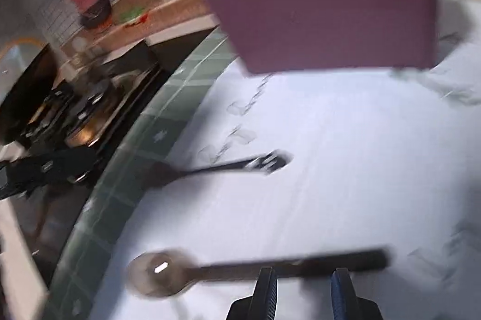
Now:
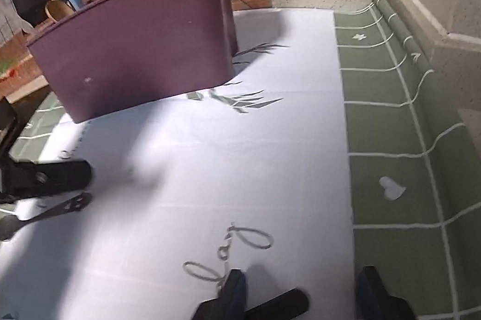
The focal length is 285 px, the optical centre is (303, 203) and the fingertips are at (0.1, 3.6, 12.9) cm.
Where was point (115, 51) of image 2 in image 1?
[309, 11]
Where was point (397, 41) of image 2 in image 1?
out of view
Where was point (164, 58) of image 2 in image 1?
[369, 30]
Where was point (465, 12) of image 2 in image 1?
out of view
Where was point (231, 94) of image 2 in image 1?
[443, 83]
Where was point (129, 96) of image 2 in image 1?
[320, 60]
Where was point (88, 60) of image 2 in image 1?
[276, 14]
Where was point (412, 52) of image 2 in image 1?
out of view
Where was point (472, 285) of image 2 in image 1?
out of view
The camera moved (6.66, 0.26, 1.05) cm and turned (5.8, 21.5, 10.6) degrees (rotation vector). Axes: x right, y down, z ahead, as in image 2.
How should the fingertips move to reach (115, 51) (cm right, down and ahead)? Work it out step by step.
In image 1: (309, 11)
Lens distortion: too large to triangulate
Depth by eye ≈ 16.2 cm
Right of the camera ≈ -14.7 cm
Down from the camera ≈ -11.9 cm
From the fingertips = (right, down, depth) − fingertips = (-14.7, -11.9, 16.2) − (0.1, 3.6, 12.9) = (-14.8, -15.5, 3.3) cm
Between the fingers? no
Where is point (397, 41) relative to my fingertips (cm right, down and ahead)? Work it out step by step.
In image 1: out of view, so can't triangulate
Depth by eye ≈ 21.0 cm
Right of the camera ≈ 8.3 cm
Down from the camera ≈ -14.3 cm
From the fingertips = (right, down, depth) − fingertips = (8.3, -14.3, 21.0) − (0.1, 3.6, 12.9) = (8.2, -17.9, 8.1) cm
Between the fingers? no
